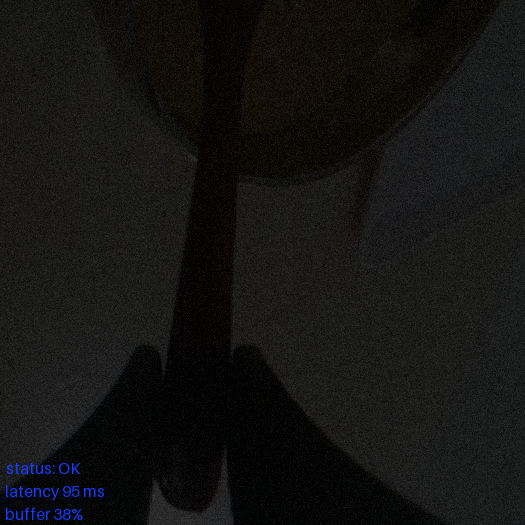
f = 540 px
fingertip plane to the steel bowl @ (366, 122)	0.081 m.
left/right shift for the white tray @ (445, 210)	0.178 m right.
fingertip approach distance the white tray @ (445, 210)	0.267 m.
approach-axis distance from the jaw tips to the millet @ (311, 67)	0.081 m.
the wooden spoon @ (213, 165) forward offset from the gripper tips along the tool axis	0.009 m.
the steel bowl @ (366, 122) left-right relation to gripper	Right.
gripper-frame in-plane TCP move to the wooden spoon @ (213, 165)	0.004 m right and 0.047 m up.
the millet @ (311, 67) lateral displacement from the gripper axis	0.038 m right.
